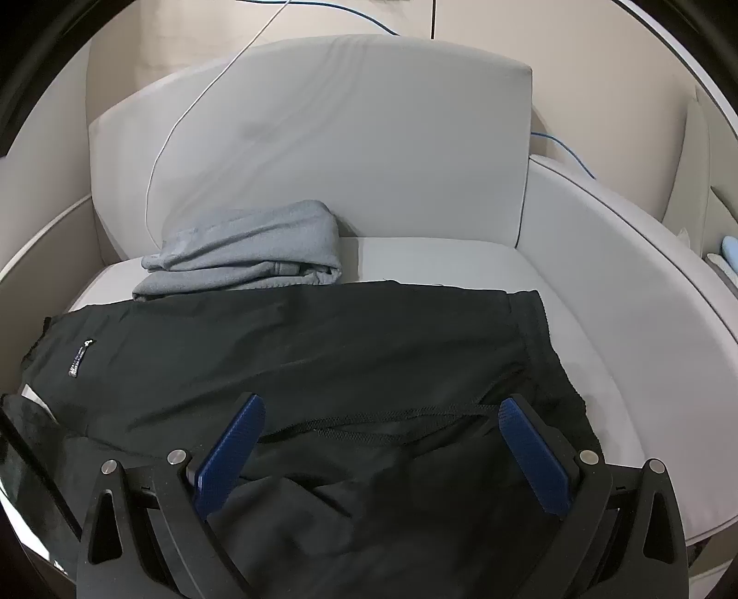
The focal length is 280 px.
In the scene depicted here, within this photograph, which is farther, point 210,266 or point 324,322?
point 210,266

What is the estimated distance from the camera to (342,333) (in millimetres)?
282

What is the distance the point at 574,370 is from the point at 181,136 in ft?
2.817

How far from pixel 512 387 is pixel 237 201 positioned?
2.024 feet

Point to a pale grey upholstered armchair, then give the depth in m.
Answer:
(613,295), 0.277 m

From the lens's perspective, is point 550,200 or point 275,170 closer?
point 550,200

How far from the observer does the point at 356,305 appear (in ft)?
1.022

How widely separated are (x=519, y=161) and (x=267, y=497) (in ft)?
2.052

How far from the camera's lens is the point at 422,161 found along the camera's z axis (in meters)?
0.479

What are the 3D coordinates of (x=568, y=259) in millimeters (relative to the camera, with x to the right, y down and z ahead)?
(304, -82, 374)

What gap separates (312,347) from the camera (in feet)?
0.893

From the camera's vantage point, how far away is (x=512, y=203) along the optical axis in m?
0.497

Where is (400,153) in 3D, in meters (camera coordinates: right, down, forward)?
(0.042, -0.295, 0.474)

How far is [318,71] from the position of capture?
0.383 meters

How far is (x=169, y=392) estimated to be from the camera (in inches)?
8.69

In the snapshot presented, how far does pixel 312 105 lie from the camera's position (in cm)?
42.7

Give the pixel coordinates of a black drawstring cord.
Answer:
(394, 438)

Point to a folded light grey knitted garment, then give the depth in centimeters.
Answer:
[249, 251], 38.0 centimeters

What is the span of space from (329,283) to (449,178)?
319 mm

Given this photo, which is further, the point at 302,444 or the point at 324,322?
the point at 324,322
